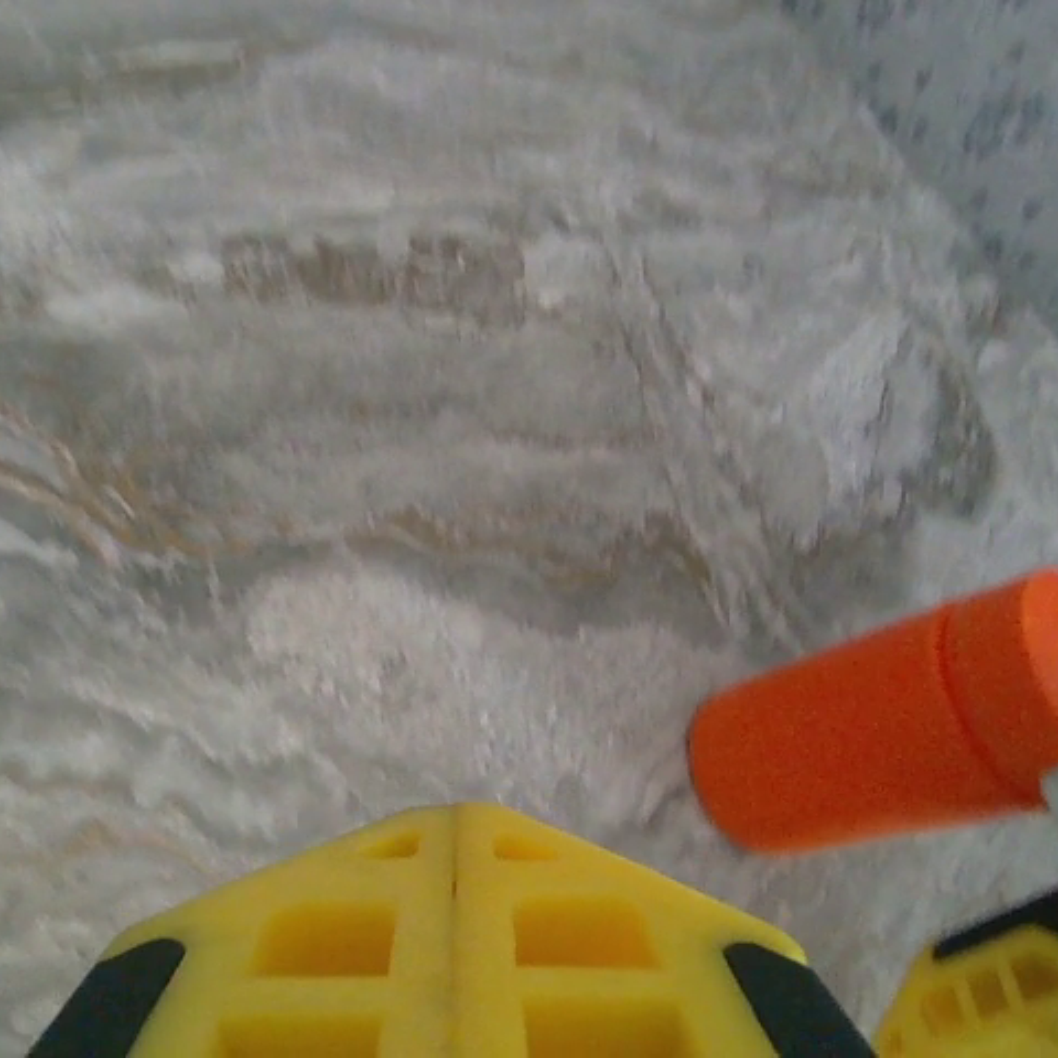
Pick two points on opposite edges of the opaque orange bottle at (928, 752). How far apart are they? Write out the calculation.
True span ≈ 4.9 cm
Endpoints: (887, 626), (952, 823)
Span in the image = √((952 - 887)² + (823 - 626)²) = 207 px
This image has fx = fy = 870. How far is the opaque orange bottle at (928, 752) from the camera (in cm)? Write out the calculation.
Depth = focal length × true span / span in the image = 870 × 4.9 / 207 = 20.6 cm
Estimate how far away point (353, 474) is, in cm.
25.6
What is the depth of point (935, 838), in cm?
30.0
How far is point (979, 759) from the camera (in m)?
0.19
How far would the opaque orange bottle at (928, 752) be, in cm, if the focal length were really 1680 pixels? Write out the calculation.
Depth = focal length × true span / span in the image = 1680 × 4.9 / 207 = 39.8 cm
